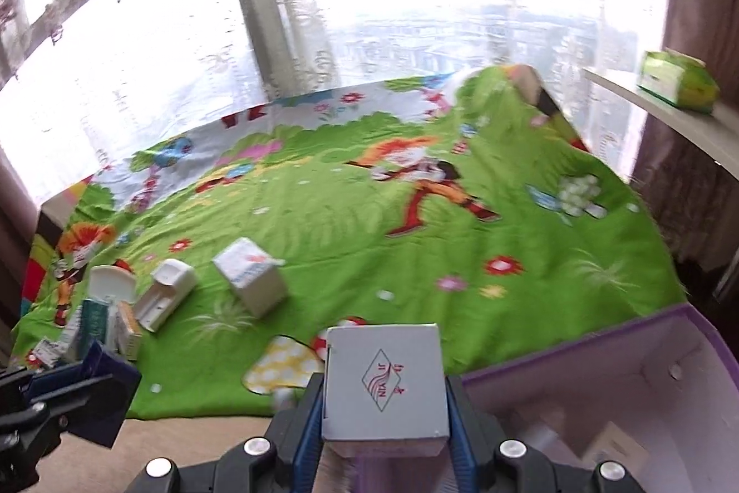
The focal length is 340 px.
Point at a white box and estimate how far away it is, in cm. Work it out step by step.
Position in the image: (386, 393)
Opposite edges: (324, 390), (445, 390)
Apparent span = 445 - 324 = 121 px
Physical span ~ 3.8 cm
Depth = focal length * physical span / apparent span = 340 * 3.8 / 121 = 10.7 cm
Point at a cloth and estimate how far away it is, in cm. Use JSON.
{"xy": [522, 247], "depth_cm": 30.0}
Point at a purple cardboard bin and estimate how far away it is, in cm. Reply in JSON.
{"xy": [661, 375], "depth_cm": 26.3}
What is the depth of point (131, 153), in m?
0.595
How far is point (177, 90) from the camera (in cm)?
54.6
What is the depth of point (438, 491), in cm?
23.3
